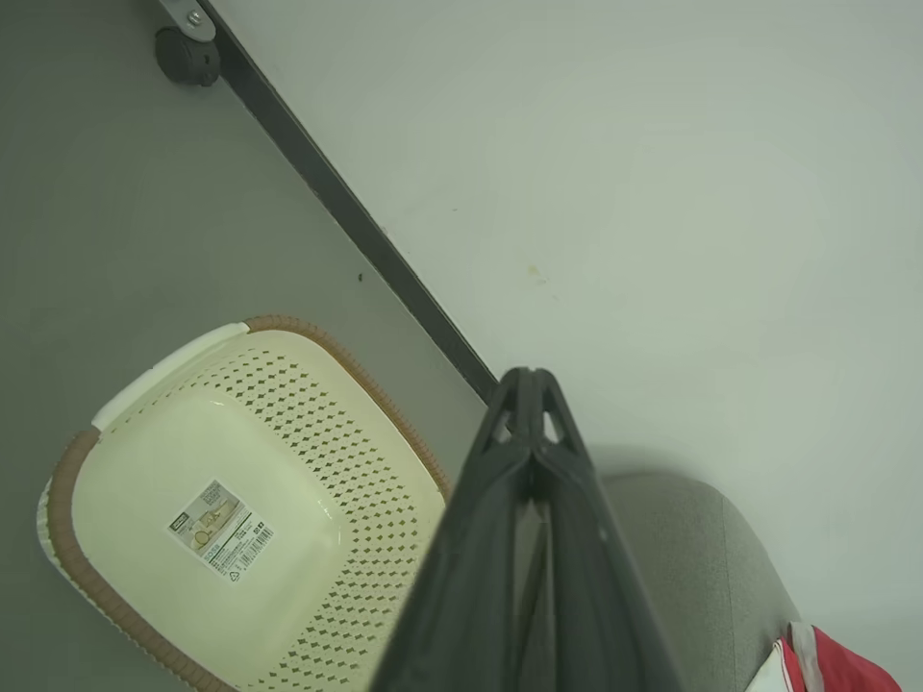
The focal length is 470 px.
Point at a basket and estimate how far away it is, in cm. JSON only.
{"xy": [241, 503], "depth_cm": 44.3}
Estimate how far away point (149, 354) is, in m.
0.412
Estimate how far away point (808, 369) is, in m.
0.623
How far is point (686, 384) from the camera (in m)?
0.687
